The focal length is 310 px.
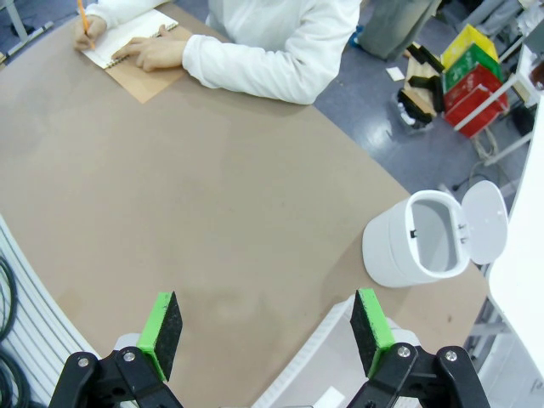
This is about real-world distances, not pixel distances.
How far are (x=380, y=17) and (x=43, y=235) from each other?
6.798 ft

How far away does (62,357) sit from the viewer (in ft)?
1.238

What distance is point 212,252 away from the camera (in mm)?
473

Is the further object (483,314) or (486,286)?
(483,314)

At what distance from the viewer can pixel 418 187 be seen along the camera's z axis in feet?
5.532

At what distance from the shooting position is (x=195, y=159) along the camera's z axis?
0.514m

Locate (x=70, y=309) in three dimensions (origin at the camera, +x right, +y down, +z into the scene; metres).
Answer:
(-0.319, 0.152, 0.398)

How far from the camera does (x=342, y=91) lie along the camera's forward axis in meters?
1.780

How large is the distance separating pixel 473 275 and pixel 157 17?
0.929 m

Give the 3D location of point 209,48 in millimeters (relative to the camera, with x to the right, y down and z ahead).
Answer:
(-118, -307, 514)

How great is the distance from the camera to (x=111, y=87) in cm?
52.5

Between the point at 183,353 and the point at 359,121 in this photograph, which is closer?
the point at 183,353

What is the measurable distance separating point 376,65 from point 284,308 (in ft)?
6.624

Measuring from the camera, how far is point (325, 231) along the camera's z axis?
52.0 cm

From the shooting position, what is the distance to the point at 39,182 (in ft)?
1.452

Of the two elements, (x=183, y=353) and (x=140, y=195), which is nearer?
(x=183, y=353)

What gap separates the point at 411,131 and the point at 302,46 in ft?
4.826

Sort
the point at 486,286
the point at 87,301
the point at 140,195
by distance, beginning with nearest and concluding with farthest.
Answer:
the point at 87,301, the point at 140,195, the point at 486,286

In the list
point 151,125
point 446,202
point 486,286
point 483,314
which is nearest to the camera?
point 446,202

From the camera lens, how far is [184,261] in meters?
0.460

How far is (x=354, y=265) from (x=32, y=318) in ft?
1.847

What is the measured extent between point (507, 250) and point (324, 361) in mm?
553

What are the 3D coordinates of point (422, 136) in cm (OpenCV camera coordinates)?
(97.6, -50.0, 181.3)
